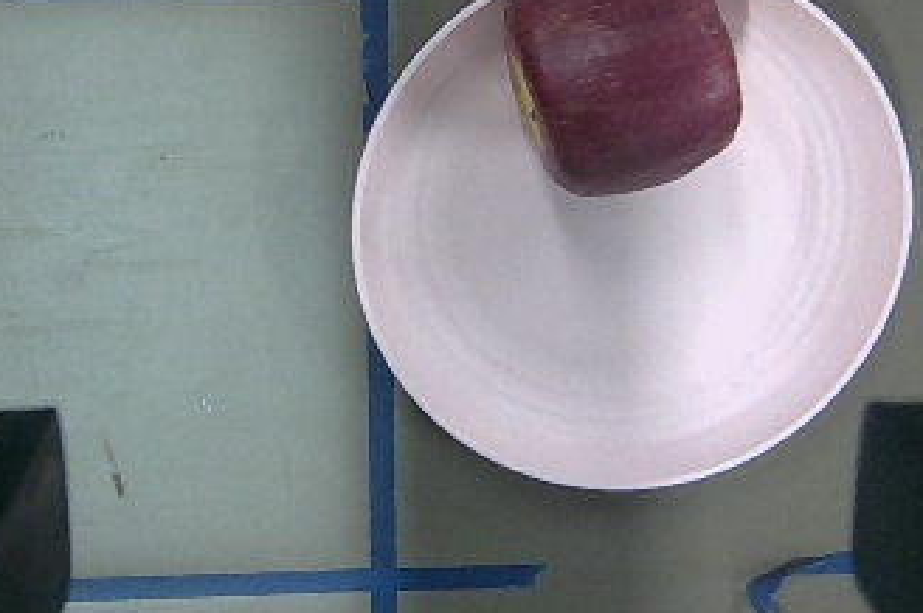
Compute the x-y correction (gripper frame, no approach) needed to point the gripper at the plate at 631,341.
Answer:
right 8.2 centimetres, down 11.3 centimetres
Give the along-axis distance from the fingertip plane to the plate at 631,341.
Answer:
~32.2 centimetres
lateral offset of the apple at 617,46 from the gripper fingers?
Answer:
right 6.0 centimetres
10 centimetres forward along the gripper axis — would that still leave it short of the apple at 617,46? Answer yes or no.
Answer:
yes
